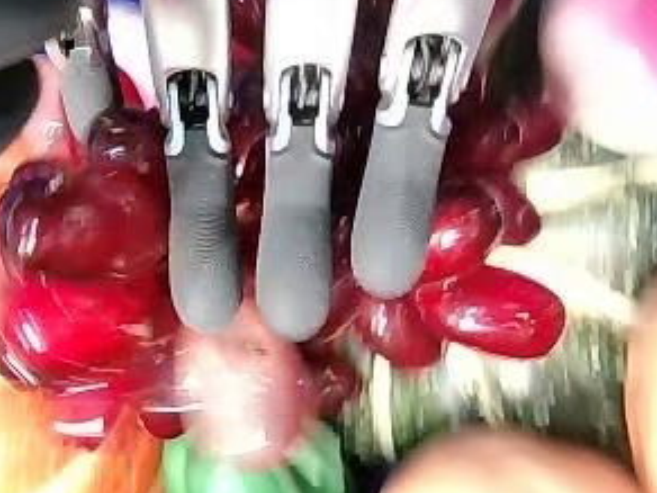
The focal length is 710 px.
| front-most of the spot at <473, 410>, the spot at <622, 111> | The spot at <622, 111> |
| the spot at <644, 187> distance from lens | 299 millimeters |
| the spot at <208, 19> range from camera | 113 millimeters |
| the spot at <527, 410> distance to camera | 310 millimeters |
